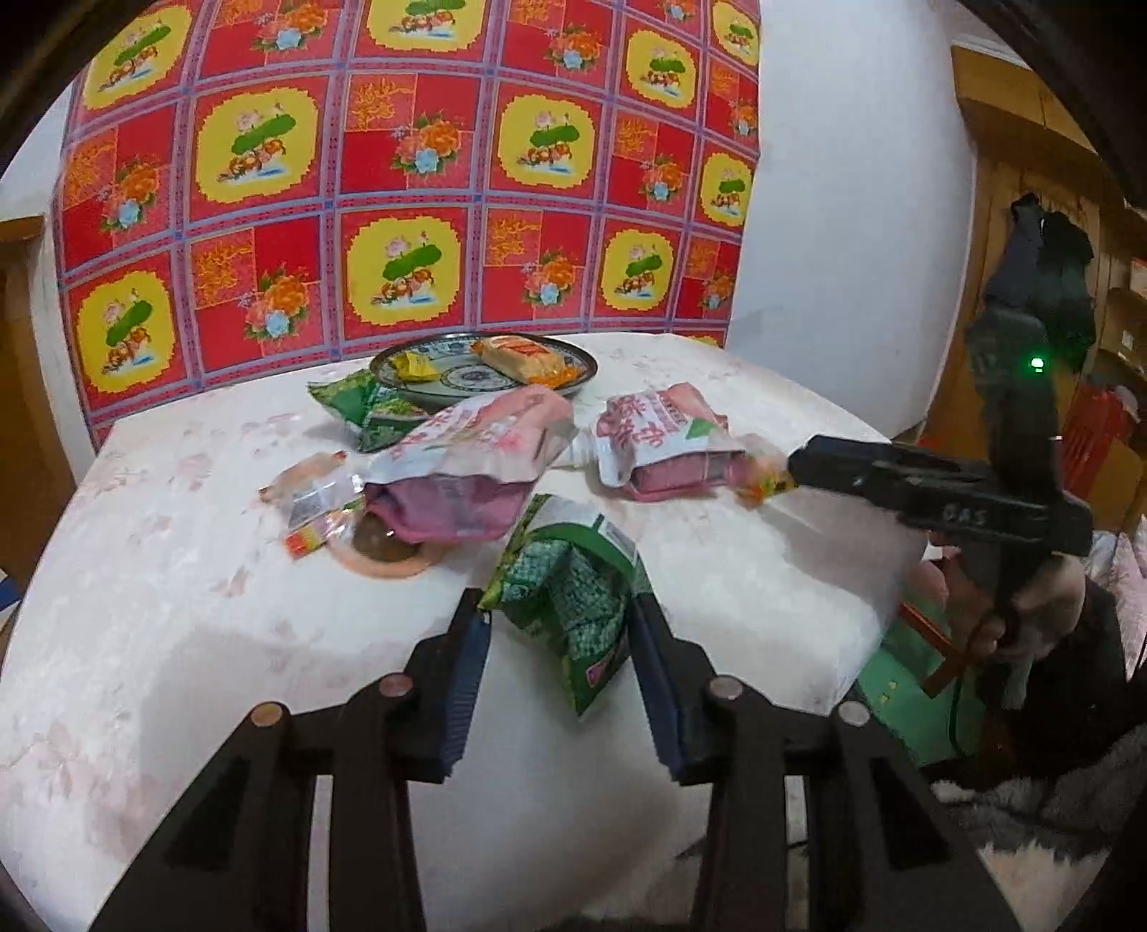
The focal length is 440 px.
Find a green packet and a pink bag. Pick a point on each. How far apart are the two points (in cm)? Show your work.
Green packet: at (567, 574), depth ≈ 11.5 cm
Pink bag: at (448, 477), depth ≈ 13.4 cm
Gap across the image ≈ 4.5 cm
Depth gap = 13.4 − 11.5 = 1.9 cm
Total distance = √(gap across the image² + depth gap²) = √(4.5² + 1.9²) = 4.9 cm
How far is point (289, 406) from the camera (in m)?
0.28
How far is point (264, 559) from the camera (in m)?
0.15
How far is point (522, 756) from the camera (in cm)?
10.4
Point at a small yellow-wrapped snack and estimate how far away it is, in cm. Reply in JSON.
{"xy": [515, 357], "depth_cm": 31.7}
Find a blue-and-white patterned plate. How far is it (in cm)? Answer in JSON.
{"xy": [467, 376], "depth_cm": 33.0}
